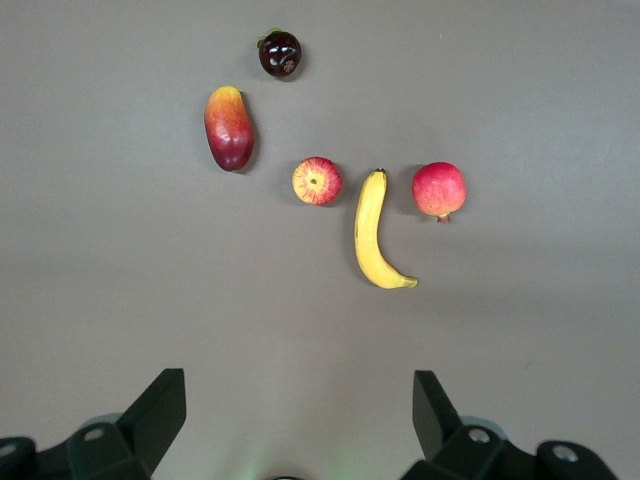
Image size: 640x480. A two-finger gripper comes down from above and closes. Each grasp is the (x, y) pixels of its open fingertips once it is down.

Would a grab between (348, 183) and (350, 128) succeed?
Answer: No

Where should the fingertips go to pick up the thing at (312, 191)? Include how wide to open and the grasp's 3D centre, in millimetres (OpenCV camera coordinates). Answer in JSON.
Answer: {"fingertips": [[315, 150], [320, 210]], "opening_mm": 88, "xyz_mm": [-7, -94, 572]}

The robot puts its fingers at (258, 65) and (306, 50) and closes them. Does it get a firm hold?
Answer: Yes

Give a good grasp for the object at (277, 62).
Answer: [[257, 70], [306, 42]]

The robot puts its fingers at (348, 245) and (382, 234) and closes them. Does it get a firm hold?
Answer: Yes

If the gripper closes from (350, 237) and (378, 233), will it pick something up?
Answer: Yes

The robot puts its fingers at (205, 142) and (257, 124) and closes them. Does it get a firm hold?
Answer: Yes

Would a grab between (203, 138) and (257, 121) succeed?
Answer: Yes

